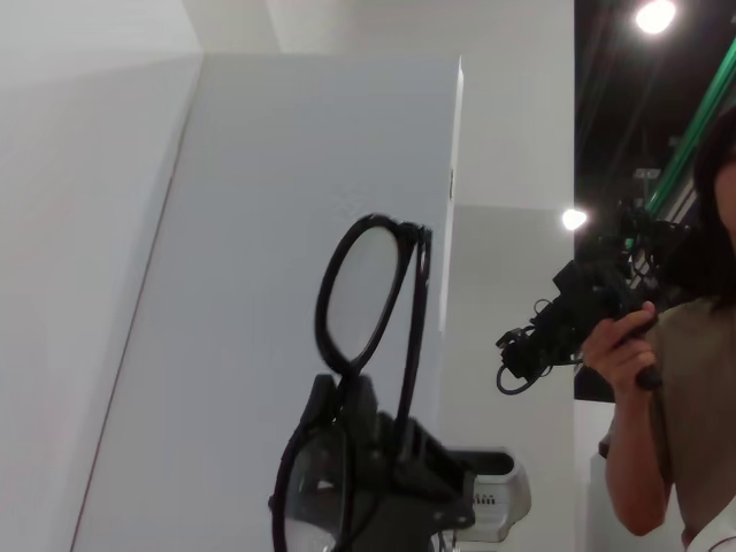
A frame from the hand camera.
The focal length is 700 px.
**If I'm looking through this camera, how far away is the surface at column 90, row 85?**
Approximately 75.9 cm.

**The surface at column 560, row 37 — depth?**
Roughly 217.8 cm from the viewpoint.

**Camera-to-surface at column 349, row 137 range?**
Approximately 94.8 cm.

**What's the range from the camera to the surface at column 170, row 316?**
The surface at column 170, row 316 sits about 85.2 cm away.

**Please report the distance between the lens and the surface at column 454, row 223.**
Depth: 193.6 cm.

